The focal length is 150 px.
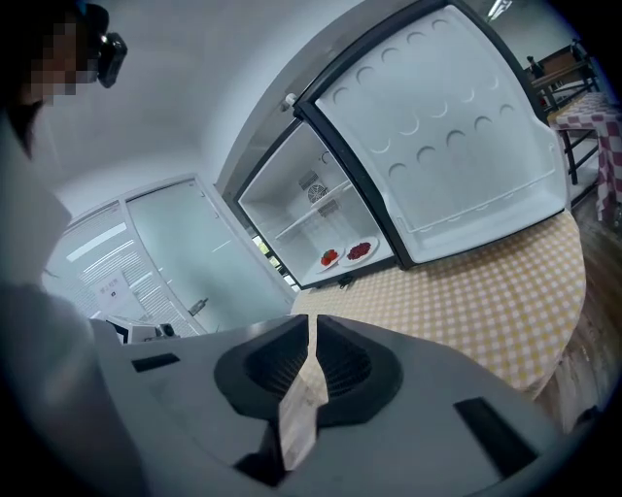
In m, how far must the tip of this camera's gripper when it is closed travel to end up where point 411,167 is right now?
0.289

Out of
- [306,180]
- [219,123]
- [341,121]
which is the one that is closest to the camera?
[341,121]

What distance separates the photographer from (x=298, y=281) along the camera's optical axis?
1.932ft

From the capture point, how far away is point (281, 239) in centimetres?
59.7

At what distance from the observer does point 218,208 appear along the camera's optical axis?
65.52 inches

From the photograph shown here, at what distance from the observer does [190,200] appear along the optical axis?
143.5cm

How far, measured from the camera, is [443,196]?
207mm

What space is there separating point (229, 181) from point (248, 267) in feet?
4.677

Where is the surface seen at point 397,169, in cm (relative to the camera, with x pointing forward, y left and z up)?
(23.2, -15.6, 14.0)

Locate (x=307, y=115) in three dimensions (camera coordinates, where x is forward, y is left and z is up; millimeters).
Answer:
(251, 11, 274)

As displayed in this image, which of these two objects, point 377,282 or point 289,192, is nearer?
point 377,282

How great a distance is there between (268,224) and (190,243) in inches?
52.81

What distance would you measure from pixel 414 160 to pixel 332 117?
0.564ft

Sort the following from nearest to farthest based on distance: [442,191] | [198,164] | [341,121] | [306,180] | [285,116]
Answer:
1. [442,191]
2. [341,121]
3. [306,180]
4. [198,164]
5. [285,116]

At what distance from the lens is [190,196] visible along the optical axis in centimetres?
143.8

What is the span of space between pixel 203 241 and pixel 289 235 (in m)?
1.366

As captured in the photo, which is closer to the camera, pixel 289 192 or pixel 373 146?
pixel 373 146

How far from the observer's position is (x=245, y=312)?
4.817 ft

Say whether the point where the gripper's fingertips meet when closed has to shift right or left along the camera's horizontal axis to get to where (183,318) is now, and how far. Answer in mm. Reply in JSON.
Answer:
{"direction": "left", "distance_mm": 1156}

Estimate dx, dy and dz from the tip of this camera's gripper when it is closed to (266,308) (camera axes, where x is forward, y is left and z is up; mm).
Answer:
(1565, 557, -721)

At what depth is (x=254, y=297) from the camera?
5.293 ft

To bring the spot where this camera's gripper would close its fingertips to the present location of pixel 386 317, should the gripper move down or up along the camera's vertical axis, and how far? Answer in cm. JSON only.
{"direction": "down", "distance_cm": 10.7}

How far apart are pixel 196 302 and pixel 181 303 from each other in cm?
15.3

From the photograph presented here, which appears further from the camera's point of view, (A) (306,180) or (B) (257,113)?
(B) (257,113)

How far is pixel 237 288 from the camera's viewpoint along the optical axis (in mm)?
1517

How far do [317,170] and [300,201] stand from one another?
0.158 metres

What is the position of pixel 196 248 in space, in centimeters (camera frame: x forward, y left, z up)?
(133.5, 124.4, -4.1)
